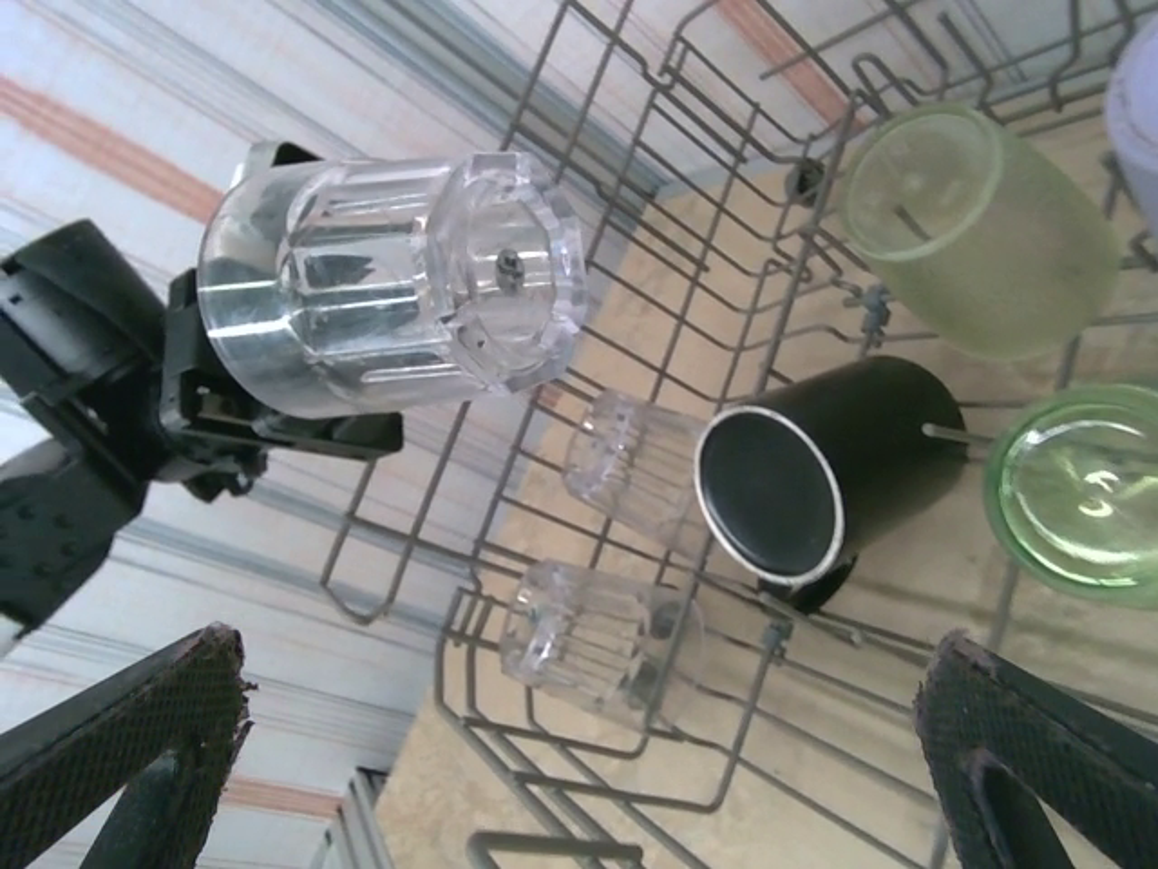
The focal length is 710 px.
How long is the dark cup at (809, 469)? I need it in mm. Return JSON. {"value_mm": 121}
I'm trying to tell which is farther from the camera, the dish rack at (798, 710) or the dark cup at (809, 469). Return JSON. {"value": "dish rack"}
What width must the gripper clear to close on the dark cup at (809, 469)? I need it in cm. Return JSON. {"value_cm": 7.4}
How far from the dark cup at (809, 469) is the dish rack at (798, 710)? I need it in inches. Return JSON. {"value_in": 6.7}
